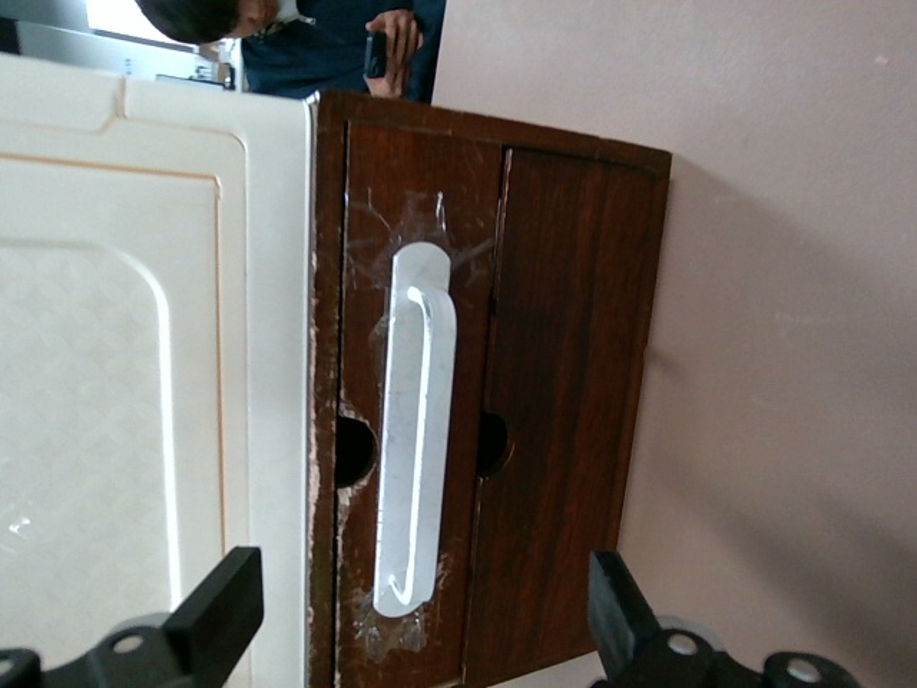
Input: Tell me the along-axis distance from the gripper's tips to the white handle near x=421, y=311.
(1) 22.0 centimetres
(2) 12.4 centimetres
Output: 2
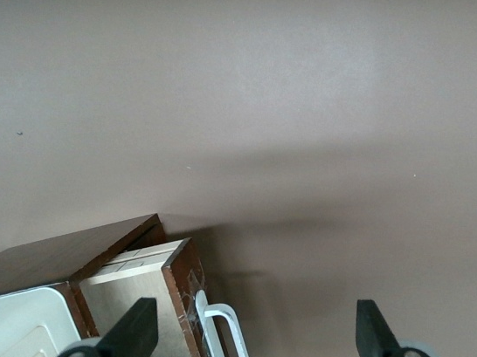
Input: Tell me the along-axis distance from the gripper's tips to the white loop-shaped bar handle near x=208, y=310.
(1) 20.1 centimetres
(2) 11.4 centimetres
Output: 1
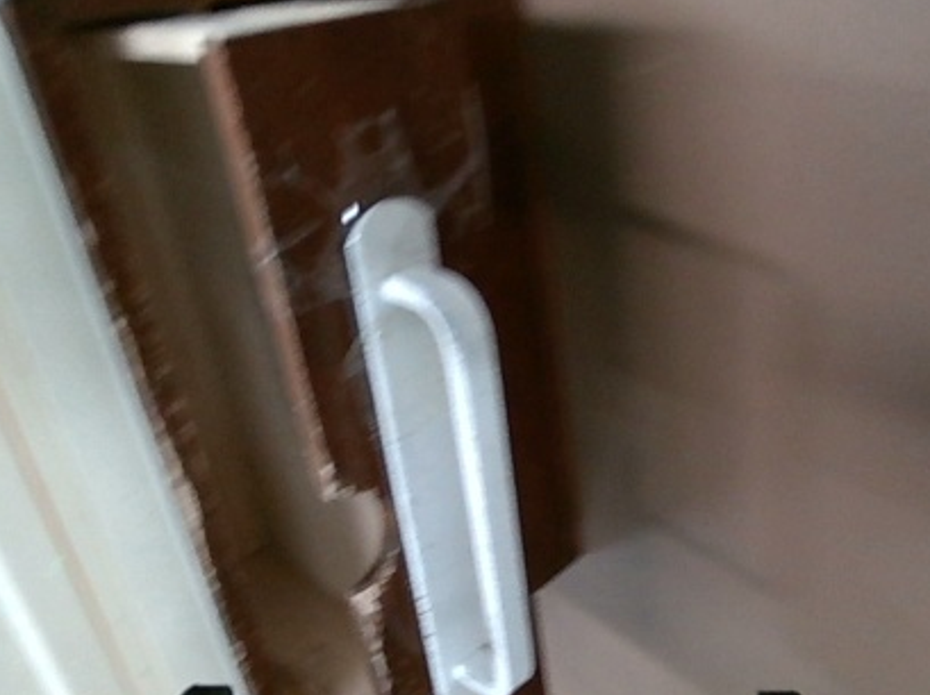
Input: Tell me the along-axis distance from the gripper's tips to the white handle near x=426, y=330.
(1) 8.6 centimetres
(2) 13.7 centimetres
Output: 2
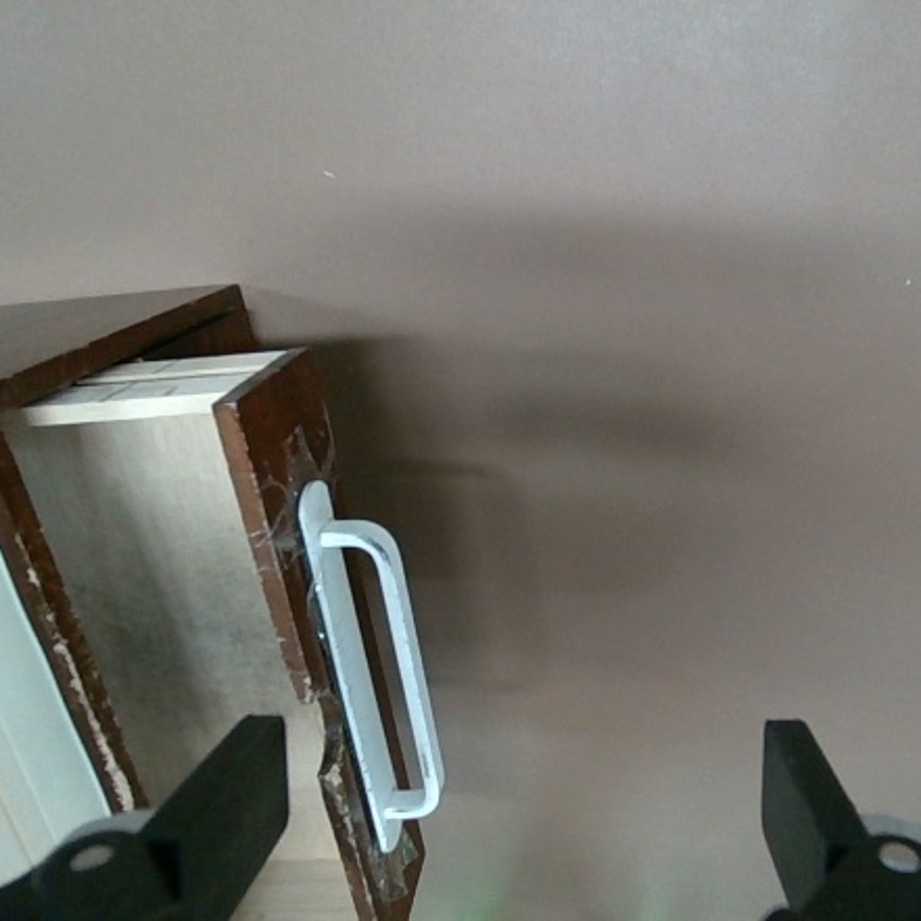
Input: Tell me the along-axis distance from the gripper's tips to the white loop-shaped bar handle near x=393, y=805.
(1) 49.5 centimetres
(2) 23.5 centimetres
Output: 2
